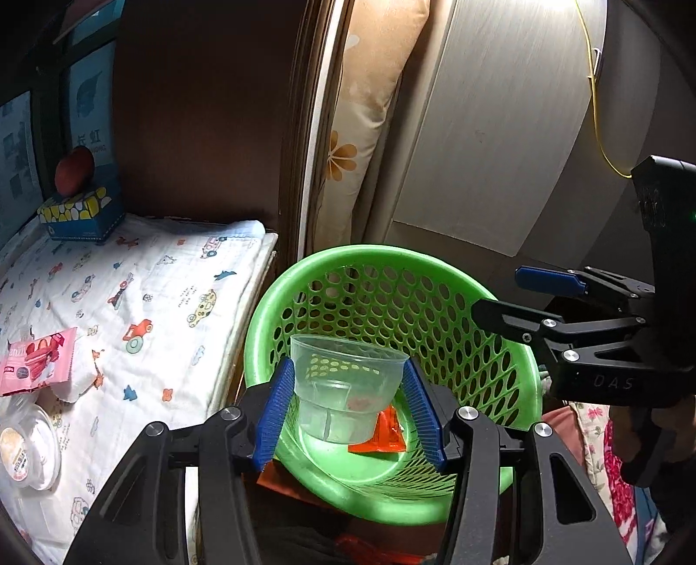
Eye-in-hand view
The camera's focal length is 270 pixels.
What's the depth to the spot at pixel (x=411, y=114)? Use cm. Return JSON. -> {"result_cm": 47.0}
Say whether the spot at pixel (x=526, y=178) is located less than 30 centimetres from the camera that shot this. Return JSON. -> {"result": false}
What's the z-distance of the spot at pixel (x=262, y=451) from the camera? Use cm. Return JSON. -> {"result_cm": 6.4}
